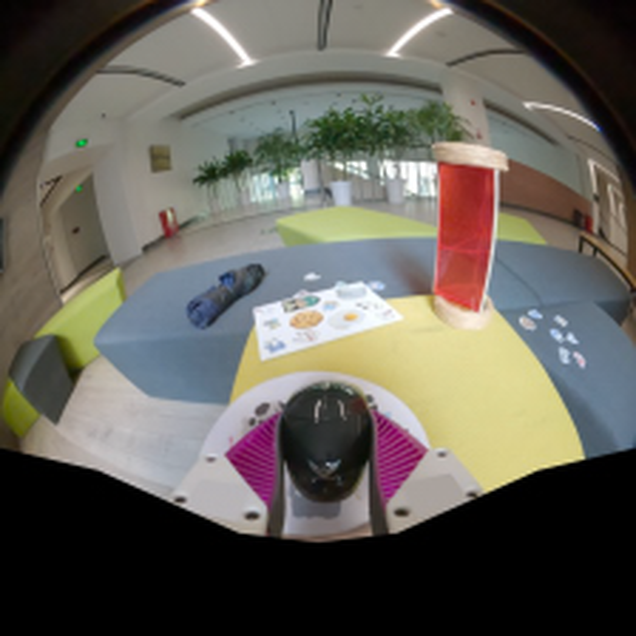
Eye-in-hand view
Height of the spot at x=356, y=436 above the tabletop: 4 inches
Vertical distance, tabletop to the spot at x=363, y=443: 4 inches
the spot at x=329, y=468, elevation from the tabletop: 4 inches
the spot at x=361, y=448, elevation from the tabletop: 4 inches
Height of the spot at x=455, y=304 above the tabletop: 1 inch
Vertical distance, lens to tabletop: 8 inches
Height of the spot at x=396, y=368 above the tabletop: 0 inches
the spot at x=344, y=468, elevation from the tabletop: 3 inches
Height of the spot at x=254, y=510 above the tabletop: 5 inches
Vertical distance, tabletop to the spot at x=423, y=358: 0 inches
